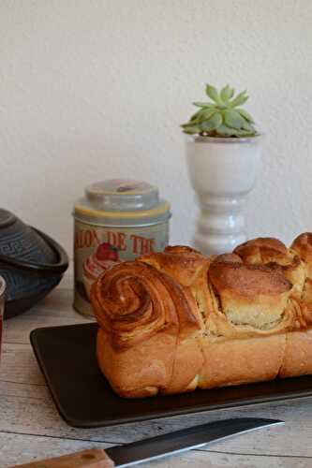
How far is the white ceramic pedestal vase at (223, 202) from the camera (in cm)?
97.9
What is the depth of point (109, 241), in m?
0.919
